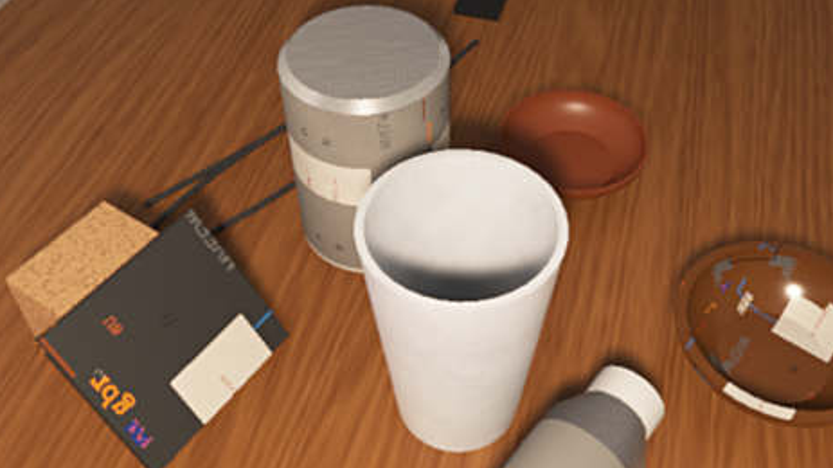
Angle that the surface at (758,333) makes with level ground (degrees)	0 deg
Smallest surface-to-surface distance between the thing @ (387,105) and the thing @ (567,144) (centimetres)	3 centimeters
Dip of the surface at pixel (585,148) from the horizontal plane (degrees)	0 deg
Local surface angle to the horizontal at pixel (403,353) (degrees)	84 deg
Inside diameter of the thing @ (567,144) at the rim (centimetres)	8 centimeters
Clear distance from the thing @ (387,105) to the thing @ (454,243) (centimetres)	4 centimeters
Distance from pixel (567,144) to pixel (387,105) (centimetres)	16 centimeters
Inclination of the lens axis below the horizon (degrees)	49 deg
